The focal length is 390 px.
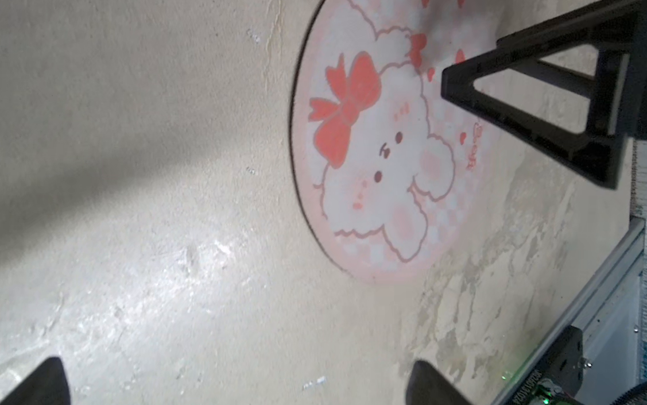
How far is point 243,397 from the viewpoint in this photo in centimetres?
18.0

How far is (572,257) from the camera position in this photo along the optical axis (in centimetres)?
41.3

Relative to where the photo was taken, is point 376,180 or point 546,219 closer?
point 376,180

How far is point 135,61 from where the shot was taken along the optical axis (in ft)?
0.393

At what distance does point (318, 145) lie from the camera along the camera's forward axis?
0.597 feet

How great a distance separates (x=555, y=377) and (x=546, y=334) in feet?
0.128

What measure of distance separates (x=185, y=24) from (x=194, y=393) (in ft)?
0.457

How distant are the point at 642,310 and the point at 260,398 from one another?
603 millimetres

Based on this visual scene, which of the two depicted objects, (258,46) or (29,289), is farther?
(258,46)

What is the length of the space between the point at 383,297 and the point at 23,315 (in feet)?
0.581

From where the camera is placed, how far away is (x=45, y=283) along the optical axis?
115 mm

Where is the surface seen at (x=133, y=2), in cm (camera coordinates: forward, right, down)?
(11.6, -6.4, -6.3)

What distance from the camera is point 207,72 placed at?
0.454ft

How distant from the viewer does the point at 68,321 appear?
12.2 centimetres

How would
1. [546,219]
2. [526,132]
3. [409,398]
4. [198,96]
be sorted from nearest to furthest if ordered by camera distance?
[409,398] < [198,96] < [526,132] < [546,219]

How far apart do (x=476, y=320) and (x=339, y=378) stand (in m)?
0.134

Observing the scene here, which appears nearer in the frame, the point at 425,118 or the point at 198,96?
the point at 198,96

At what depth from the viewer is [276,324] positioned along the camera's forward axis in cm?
18.5

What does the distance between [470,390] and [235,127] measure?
272 millimetres

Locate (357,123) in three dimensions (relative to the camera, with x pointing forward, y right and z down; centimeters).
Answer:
(19.6, 1.5, -3.8)

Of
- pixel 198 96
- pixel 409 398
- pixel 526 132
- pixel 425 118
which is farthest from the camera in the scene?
pixel 425 118

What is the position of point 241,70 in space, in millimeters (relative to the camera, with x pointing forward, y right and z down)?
(148, -33, -50)

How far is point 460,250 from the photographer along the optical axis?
0.280 meters
